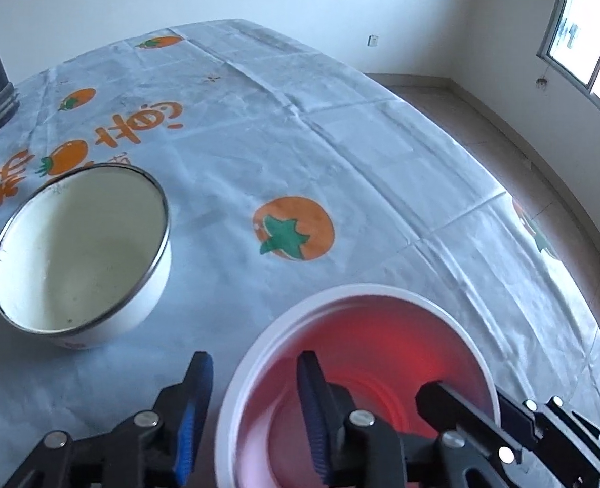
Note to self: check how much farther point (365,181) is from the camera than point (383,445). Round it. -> Around 18 centimetres.
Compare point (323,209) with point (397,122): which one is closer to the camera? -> Point (323,209).
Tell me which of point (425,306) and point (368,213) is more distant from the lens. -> Point (368,213).
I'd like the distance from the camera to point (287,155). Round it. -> Around 25 centimetres.
